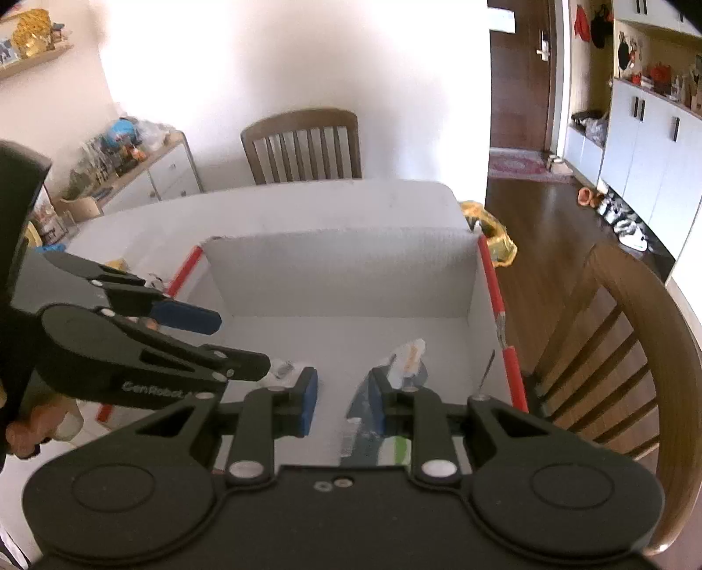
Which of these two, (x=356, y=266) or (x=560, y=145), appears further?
(x=560, y=145)

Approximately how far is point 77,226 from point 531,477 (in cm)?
119.5

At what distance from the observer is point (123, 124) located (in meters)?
1.052

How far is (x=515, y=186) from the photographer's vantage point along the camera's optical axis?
2.071 meters

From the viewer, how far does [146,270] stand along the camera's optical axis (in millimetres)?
498

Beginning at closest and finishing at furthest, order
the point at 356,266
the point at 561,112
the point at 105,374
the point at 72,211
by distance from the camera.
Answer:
1. the point at 105,374
2. the point at 356,266
3. the point at 72,211
4. the point at 561,112

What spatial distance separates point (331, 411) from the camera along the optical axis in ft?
0.916

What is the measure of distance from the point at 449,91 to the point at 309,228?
945 millimetres

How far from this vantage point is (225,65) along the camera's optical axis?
0.980m

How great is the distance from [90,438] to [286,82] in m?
1.257

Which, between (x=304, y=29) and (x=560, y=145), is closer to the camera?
(x=304, y=29)

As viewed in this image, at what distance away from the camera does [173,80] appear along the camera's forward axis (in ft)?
3.312

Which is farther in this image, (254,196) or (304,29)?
(304,29)

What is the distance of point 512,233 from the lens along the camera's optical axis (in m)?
1.683

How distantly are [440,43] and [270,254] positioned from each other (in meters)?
1.109

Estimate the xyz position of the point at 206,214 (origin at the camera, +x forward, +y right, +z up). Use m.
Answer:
(0.602, -0.278, 0.171)

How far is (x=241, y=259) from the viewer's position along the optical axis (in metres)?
0.320

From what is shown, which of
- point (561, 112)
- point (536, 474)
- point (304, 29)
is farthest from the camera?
point (561, 112)

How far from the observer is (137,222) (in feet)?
2.146

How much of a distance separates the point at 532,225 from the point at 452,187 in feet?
2.643

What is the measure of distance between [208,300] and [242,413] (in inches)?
10.89

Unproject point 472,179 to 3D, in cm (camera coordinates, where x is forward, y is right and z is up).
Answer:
(124.7, 54.4, 50.7)

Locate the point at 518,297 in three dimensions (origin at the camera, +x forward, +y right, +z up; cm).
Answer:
(134.2, 79.5, 0.6)
